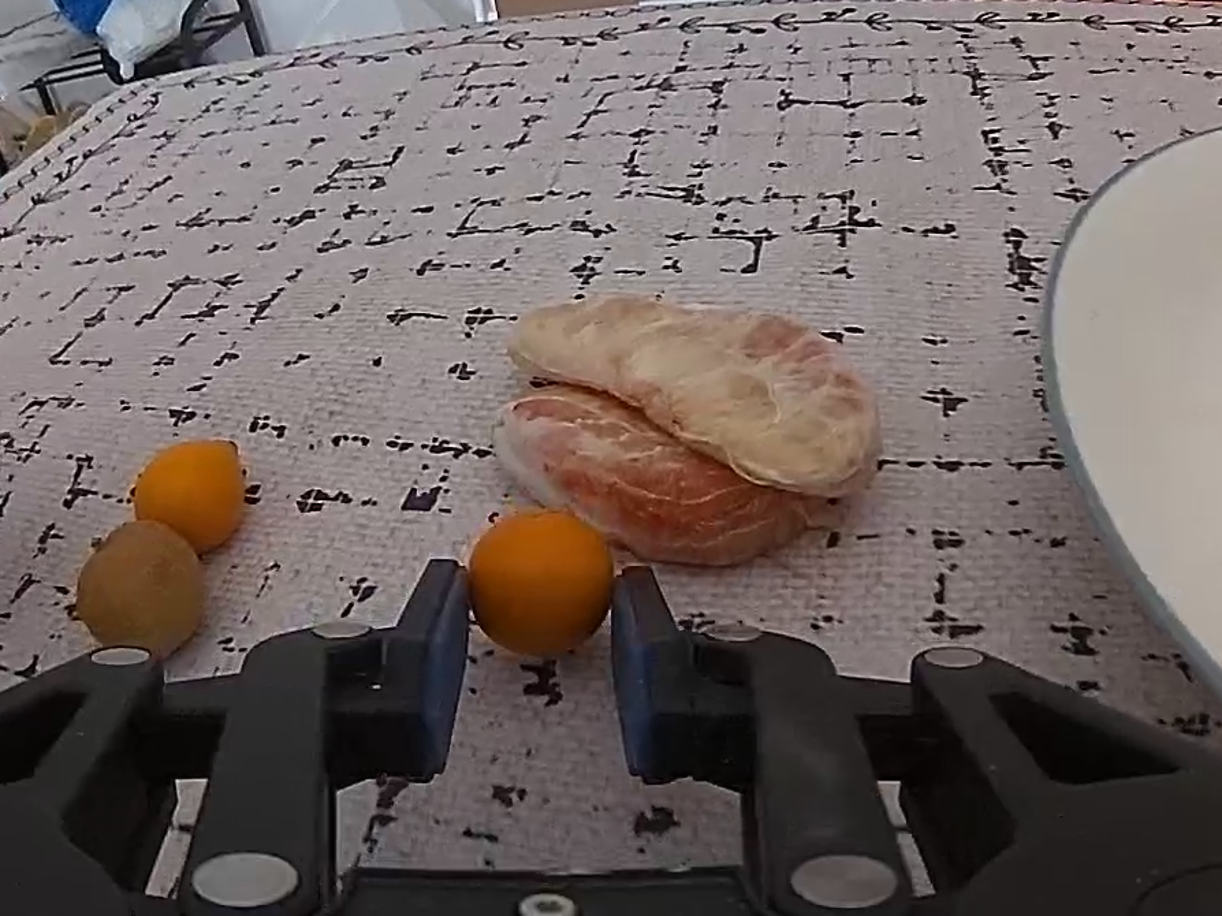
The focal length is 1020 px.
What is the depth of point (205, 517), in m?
0.20
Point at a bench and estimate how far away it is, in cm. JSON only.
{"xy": [655, 178], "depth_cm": 30.0}
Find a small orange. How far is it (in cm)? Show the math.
Position in the image: (539, 581)
Opposite edges: (541, 510), (541, 658)
Span in pixels = 658 - 510 = 148 px
Actual span ~ 2.0 cm
Distance = focal length * actual span / span in pixels = 1020 * 2.0 / 148 = 13.8 cm
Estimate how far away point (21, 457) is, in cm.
24.4
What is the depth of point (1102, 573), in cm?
15.9
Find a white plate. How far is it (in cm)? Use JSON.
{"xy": [1202, 328], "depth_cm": 17.8}
